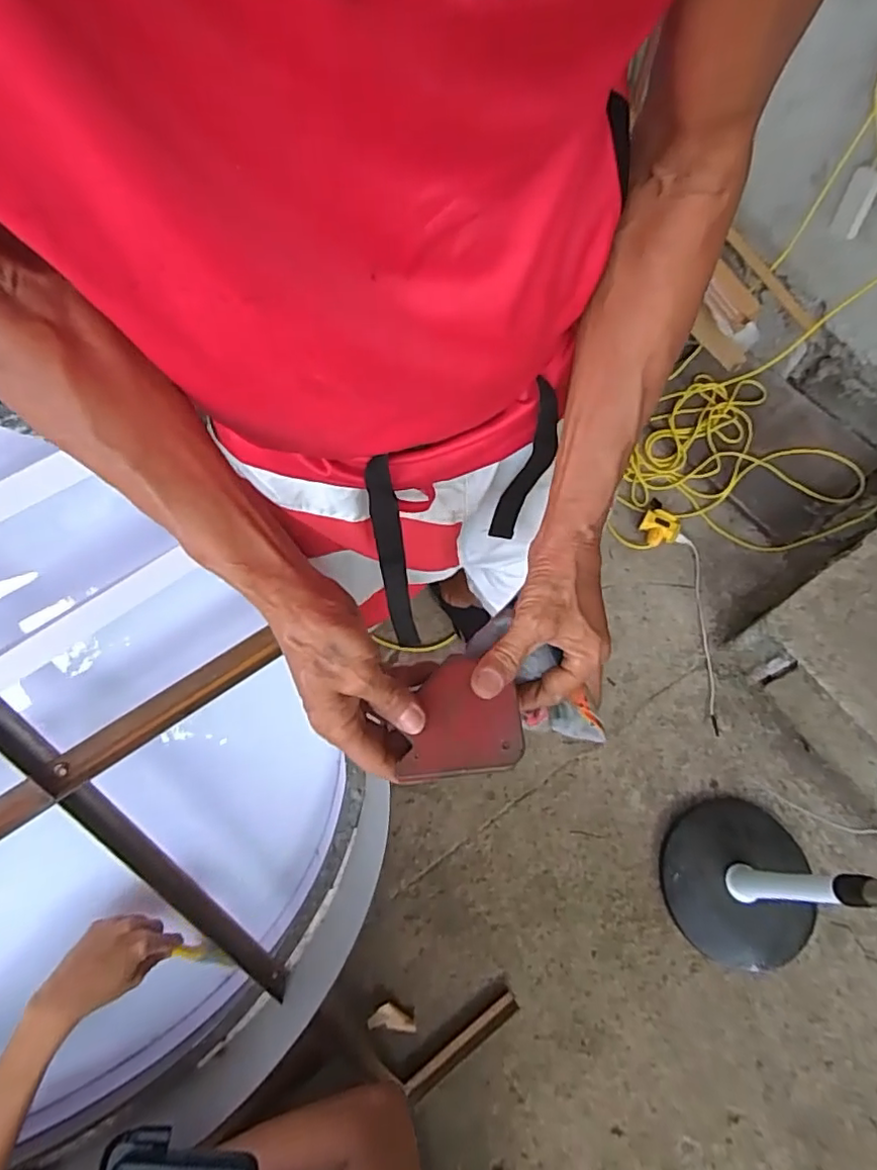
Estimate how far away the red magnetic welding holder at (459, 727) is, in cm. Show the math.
Edges: (459, 654), (459, 775)
True size ~ 8.1 cm
Size in pixels = 775 - 654 = 121 px
Focal length ~ 600 px
Depth = focal length * true size / size in pixels = 600 * 8.1 / 121 = 40.2 cm
